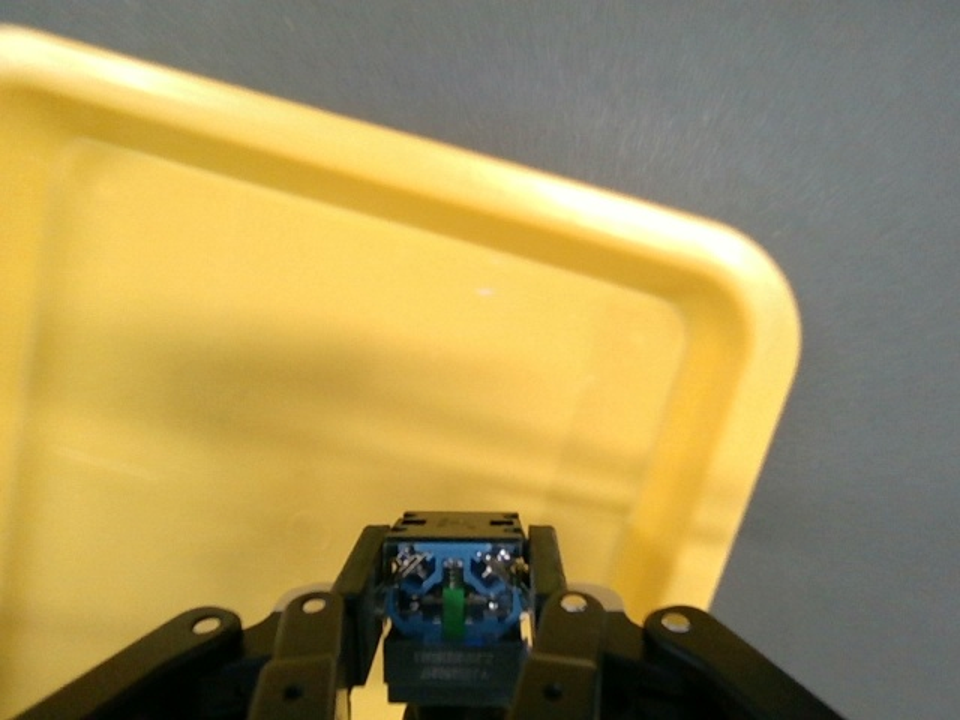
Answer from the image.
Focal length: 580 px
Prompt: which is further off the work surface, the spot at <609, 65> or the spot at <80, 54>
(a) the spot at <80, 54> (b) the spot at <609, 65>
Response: a

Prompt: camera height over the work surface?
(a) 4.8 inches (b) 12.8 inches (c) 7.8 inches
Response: c

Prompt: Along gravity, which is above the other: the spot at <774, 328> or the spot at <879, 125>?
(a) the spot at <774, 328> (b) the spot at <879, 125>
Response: a

